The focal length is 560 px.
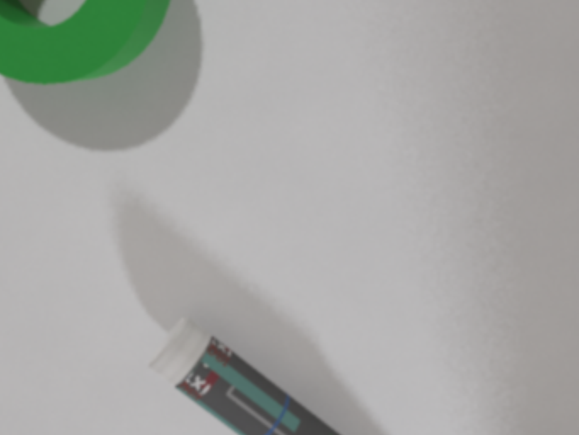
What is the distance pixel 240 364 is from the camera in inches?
6.41

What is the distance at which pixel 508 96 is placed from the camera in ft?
0.49

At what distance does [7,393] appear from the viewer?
18.4 centimetres

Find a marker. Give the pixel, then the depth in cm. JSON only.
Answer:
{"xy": [262, 413], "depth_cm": 15.9}

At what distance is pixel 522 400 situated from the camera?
0.17 metres
